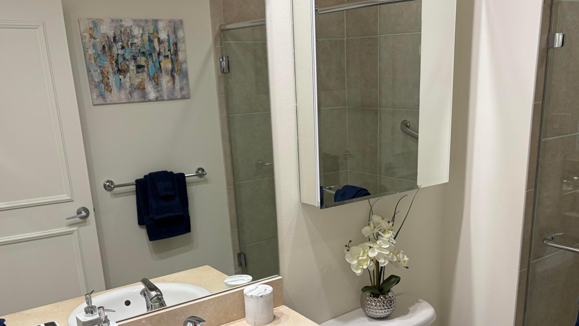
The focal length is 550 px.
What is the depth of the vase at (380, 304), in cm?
203.0
